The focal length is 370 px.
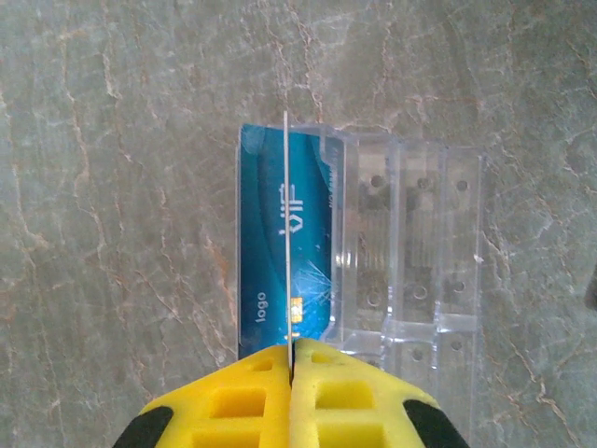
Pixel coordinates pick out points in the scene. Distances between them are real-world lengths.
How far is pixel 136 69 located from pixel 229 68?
7.6cm

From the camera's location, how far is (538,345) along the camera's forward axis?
214 millimetres

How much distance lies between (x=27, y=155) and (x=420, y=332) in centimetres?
33.4

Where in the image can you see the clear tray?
(420,280)

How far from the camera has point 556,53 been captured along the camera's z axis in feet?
0.673

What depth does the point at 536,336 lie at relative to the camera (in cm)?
21.4

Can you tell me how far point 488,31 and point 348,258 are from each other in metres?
0.158

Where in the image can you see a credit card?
(286,233)

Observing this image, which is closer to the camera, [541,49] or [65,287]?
[541,49]

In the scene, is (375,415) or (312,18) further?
(312,18)

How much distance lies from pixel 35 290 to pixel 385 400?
33.9cm

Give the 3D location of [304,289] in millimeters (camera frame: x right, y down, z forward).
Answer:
(5, 28, 159)

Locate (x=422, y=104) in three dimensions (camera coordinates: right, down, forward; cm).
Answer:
(7.9, -7.4, 22.4)

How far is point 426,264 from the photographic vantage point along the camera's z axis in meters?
0.227

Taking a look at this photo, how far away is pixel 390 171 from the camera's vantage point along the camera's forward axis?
22.9cm

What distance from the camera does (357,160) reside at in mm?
235

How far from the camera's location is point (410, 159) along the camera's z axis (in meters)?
0.227

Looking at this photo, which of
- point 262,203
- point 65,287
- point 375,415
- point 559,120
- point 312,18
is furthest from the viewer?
point 65,287

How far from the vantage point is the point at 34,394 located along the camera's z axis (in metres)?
0.313
